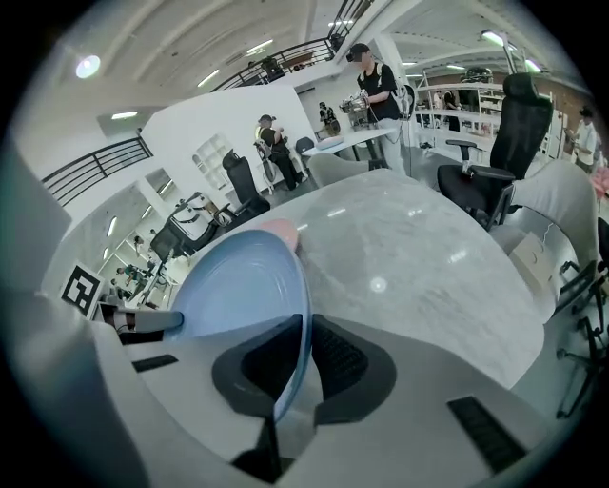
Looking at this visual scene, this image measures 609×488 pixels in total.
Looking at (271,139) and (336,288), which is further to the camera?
(271,139)

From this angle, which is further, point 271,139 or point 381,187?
point 271,139

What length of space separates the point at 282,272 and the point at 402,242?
22.0cm

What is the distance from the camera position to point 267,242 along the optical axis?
16.5cm

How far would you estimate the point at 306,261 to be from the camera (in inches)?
12.06

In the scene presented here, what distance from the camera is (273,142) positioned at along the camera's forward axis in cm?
219.9

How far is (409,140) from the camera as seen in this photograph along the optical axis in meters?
2.262

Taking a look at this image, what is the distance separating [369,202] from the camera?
1.162 feet

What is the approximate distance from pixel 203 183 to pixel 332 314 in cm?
436.4

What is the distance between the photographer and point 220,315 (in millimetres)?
155

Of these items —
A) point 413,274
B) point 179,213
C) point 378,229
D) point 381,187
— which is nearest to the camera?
point 413,274

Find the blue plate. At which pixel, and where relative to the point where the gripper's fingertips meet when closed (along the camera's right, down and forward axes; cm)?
[243, 300], offset (-7.0, 1.3, 4.9)

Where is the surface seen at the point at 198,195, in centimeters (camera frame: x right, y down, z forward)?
(-287.9, -130.3, 312.1)

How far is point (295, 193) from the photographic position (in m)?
2.768

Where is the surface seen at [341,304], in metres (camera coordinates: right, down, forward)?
(0.052, 0.093, 0.213)

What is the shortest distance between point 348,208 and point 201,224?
3.745 metres

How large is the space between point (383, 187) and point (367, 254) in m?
0.248

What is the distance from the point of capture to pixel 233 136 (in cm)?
262.3
